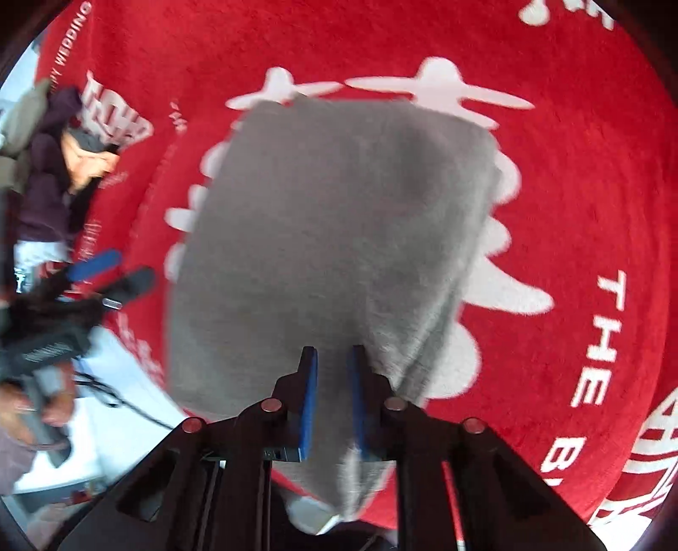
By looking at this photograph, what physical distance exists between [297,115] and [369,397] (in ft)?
0.805

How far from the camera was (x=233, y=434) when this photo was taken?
6.7cm

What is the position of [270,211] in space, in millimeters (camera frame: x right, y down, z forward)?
(-50, -63, 193)

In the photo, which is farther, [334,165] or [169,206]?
[169,206]

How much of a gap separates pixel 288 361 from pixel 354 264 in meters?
0.074

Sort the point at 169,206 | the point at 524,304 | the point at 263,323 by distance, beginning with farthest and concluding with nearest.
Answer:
the point at 169,206 > the point at 263,323 > the point at 524,304

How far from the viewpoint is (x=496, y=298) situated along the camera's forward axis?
13.9 cm

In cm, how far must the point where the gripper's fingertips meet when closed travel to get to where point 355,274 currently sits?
5.6

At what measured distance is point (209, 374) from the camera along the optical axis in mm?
189

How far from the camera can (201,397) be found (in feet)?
0.622

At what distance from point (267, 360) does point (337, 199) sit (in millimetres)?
120

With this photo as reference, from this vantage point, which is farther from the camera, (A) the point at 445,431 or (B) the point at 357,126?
(B) the point at 357,126

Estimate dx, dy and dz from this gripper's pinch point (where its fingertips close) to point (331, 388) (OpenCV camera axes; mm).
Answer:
(-3, 20, 19)

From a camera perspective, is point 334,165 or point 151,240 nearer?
point 334,165

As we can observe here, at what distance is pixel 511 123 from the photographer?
14.1 centimetres

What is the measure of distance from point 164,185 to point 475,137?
397 mm

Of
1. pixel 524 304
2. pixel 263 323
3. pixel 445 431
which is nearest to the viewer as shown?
pixel 445 431

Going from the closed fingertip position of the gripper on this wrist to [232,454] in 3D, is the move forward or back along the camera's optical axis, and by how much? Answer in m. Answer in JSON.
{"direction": "back", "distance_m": 0.071}

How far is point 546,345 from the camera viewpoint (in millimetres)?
124

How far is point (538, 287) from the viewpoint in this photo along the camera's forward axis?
13.2 centimetres

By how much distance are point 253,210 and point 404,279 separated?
134 millimetres

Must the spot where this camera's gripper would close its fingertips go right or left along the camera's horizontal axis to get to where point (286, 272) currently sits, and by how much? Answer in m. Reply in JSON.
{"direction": "left", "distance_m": 0.034}

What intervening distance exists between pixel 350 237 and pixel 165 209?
287mm

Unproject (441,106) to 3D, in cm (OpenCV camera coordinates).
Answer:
(8.8, -15.5, 16.4)

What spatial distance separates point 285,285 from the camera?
0.574 ft

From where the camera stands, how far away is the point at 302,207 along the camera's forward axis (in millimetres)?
182

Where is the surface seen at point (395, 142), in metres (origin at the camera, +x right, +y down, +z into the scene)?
(0.043, -0.107, 0.162)
